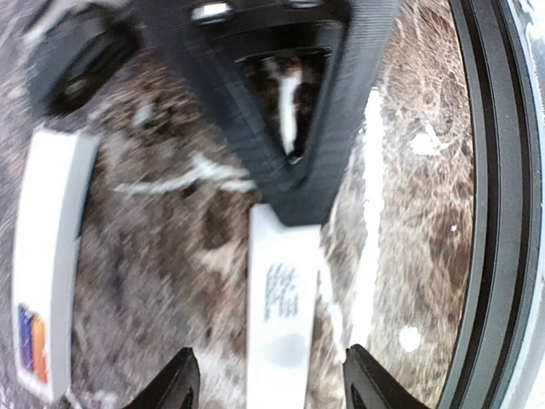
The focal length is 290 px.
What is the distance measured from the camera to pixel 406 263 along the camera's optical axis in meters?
0.12

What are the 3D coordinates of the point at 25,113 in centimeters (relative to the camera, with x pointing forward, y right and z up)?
(13.3, -14.9, 5.7)

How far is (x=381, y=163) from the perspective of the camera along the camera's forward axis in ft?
0.41

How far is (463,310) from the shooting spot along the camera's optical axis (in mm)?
123

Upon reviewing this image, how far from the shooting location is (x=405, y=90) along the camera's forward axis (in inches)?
4.93

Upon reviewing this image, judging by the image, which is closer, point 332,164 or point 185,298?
point 332,164

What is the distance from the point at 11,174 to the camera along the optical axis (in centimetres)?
13.3

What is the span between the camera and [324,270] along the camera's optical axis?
0.413 feet

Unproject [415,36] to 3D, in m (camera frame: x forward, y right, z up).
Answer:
(0.125, 0.081, 0.091)

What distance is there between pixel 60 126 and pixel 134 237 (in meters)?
0.08

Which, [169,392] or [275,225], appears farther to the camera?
[275,225]

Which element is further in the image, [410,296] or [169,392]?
[410,296]

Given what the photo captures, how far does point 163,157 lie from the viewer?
129 millimetres

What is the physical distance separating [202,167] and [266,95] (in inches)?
1.74

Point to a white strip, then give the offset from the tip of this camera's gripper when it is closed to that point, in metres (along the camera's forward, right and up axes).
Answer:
(281, 316), offset (0.033, 0.005, 0.004)

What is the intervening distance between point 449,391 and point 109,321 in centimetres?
19.3

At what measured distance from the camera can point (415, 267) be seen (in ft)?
0.41

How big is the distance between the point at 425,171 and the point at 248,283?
0.321 ft
